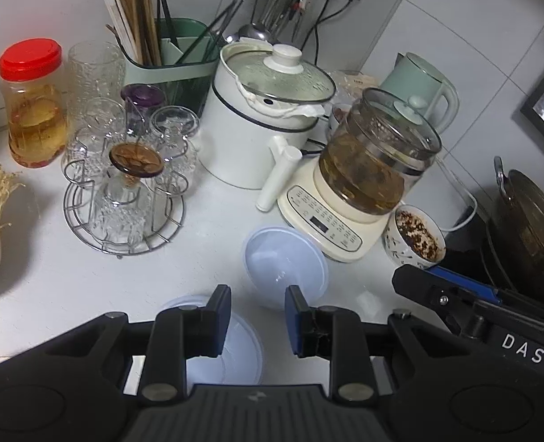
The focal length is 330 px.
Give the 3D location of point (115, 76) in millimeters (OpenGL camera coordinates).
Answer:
(-214, 199, -392)

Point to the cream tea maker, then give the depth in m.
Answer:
(366, 185), 0.485 m

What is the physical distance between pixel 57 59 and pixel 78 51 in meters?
0.058

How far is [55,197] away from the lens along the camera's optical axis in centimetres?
38.8

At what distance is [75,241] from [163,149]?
0.531 ft

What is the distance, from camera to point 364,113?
44.4cm

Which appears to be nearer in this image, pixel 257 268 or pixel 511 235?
pixel 257 268

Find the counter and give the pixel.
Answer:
(36, 292)

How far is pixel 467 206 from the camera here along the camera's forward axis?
2.754 feet

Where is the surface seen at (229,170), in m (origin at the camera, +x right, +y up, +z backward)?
(-0.065, 0.077, -0.505)

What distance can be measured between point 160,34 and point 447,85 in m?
0.637

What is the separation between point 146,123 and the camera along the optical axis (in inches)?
14.24

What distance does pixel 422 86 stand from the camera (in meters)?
0.687

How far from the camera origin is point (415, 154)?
0.431 metres

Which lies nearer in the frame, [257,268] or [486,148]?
[257,268]

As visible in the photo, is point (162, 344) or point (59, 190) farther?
point (59, 190)

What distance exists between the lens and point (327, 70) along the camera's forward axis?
0.901 meters

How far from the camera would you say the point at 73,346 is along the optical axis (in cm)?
7.4

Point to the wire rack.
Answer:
(119, 254)

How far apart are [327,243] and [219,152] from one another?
0.207m
